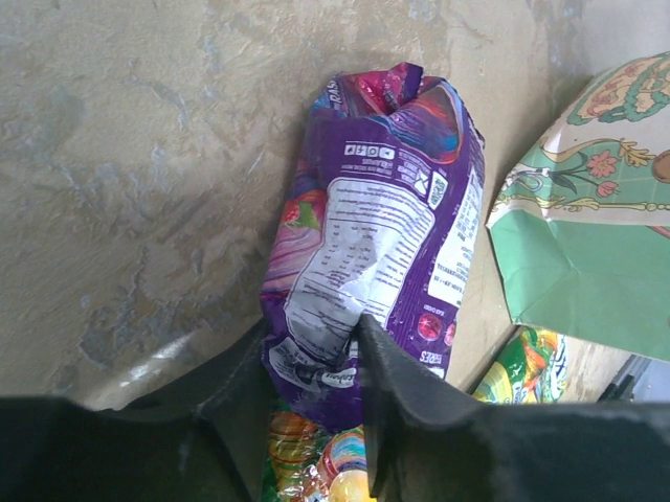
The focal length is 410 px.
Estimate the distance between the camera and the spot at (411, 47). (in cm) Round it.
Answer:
20 cm
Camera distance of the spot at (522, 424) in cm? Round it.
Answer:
3 cm
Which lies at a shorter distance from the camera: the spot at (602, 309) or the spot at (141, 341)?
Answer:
the spot at (141, 341)
